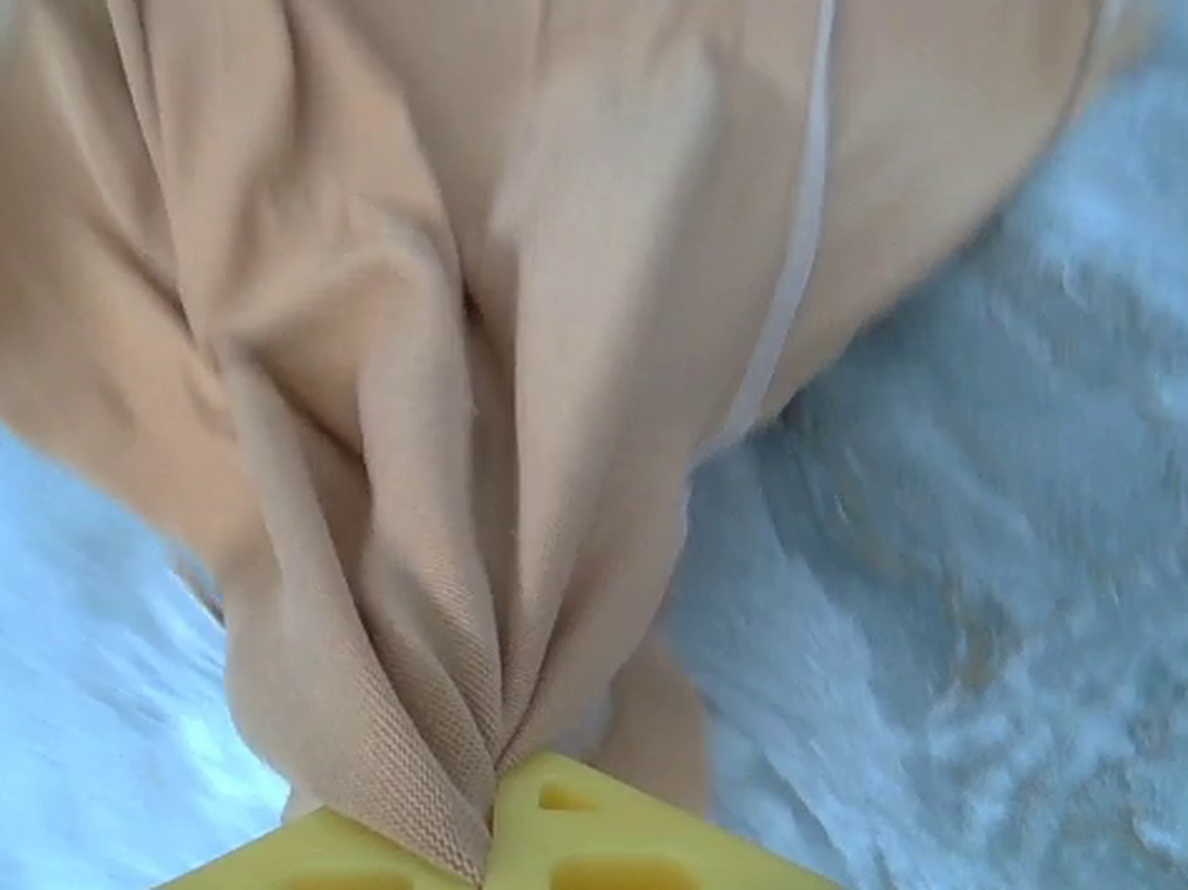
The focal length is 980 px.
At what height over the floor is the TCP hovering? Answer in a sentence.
I'd estimate 22.7 cm.

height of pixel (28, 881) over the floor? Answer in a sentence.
Its height is 0.0 cm.

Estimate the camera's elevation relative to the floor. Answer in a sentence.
It's 32.5 cm up.

